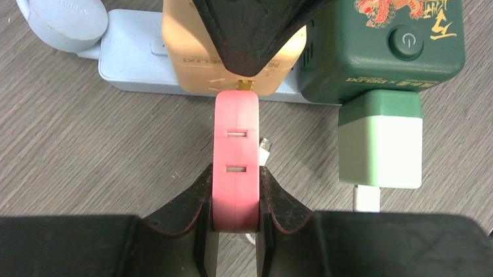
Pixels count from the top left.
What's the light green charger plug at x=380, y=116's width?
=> 0.039 meters
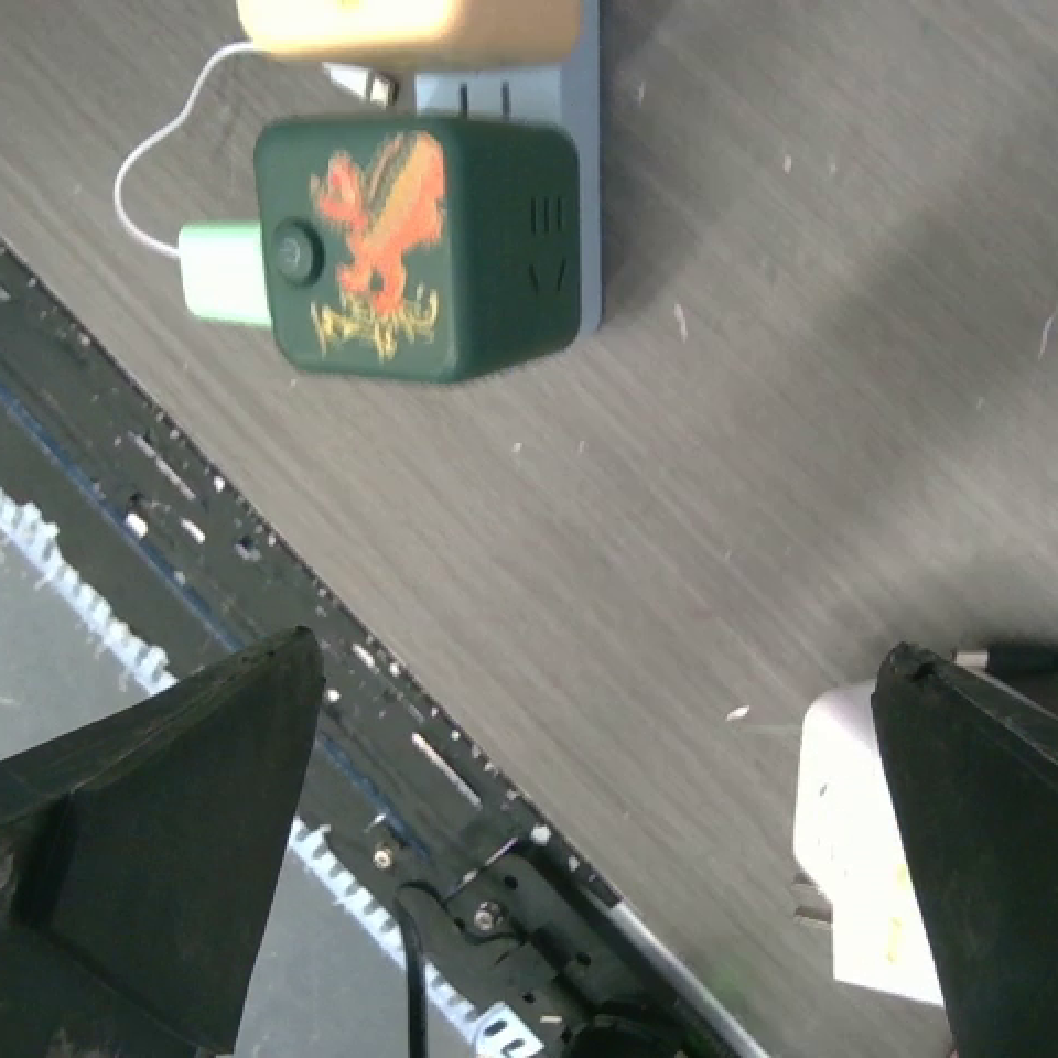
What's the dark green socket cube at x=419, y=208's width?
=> 0.073 meters
